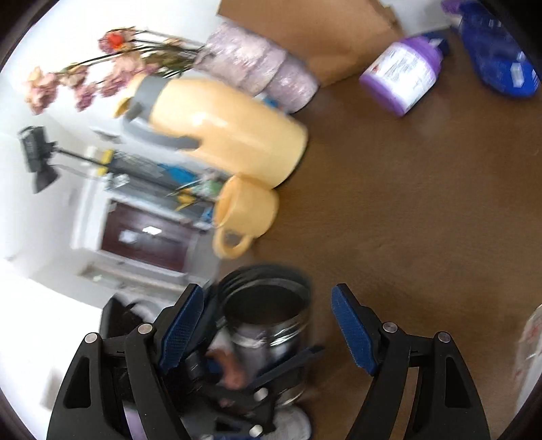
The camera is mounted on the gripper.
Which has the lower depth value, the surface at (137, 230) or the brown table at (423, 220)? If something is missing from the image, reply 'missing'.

the brown table at (423, 220)

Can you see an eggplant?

no

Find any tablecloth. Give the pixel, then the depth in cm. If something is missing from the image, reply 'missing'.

missing

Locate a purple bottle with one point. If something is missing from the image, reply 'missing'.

(402, 78)

